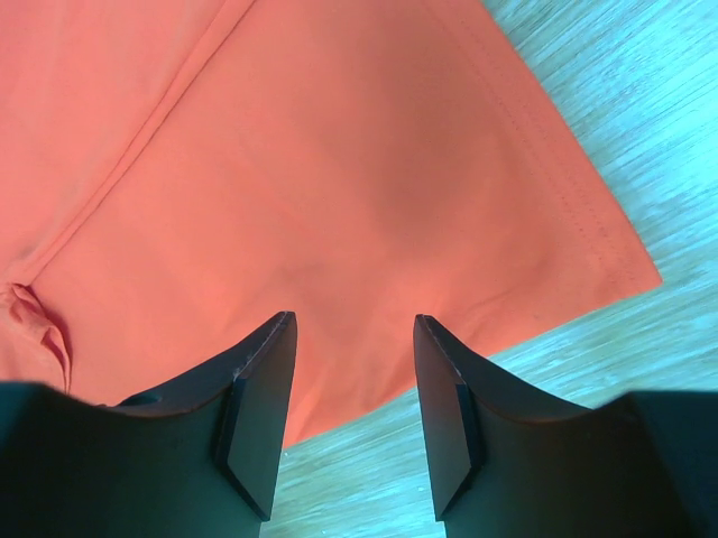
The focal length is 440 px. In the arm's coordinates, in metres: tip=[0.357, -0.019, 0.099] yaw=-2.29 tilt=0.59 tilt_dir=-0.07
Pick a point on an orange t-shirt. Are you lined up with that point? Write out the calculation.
Orange t-shirt: pixel (360, 167)
Where the gripper would land: (419, 241)
Gap right in the picture ≈ -0.032 m
Gap up in the picture ≈ 0.035 m
Picture right, in the arm's axes = (cos(yaw), sin(yaw)) = (cos(-2.29), sin(-2.29)) = (-0.659, -0.752)
Picture up, in the arm's axes = (-sin(yaw), cos(yaw)) = (0.752, -0.659)
Move = gap right · picture right + gap up · picture up = -0.032 · (-0.659, -0.752) + 0.035 · (0.752, -0.659) = (0.047, 0.001) m
New position = tip + move = (0.357, -0.019) + (0.047, 0.001) = (0.404, -0.018) m
Length of the move = √(0.047² + 0.001²) = 0.047 m
Lined up (within 0.02 m)? 0.047 ≥ 0.02, so no
